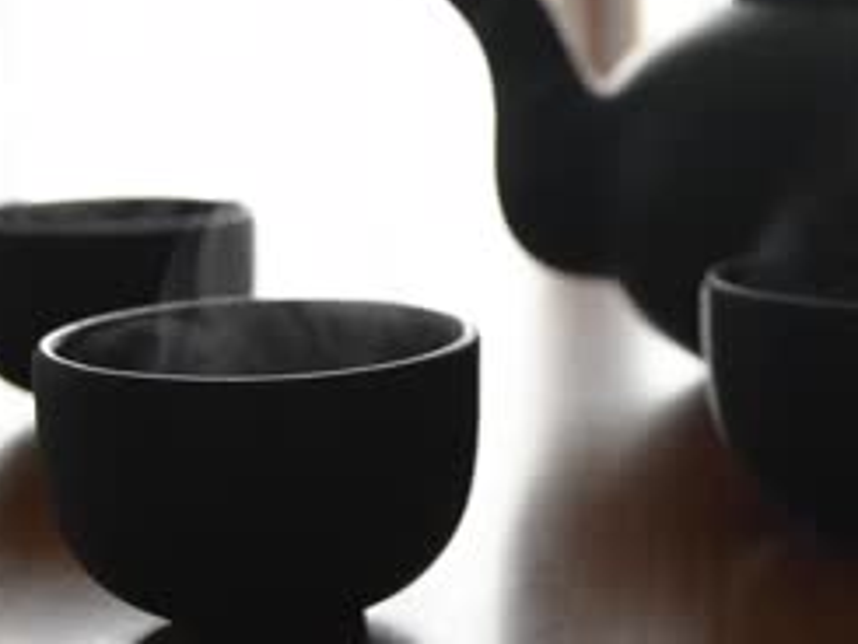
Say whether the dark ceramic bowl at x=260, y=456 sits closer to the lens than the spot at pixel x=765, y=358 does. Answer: yes
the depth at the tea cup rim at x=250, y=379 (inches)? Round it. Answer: 20 in
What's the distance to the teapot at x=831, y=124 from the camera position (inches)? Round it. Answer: 28 in
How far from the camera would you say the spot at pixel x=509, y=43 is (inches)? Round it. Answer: 30 in
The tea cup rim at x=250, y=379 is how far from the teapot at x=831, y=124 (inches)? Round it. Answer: 9 in
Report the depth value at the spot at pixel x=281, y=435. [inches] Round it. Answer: 20 in
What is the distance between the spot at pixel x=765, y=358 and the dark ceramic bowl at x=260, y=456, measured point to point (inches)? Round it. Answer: 5 in
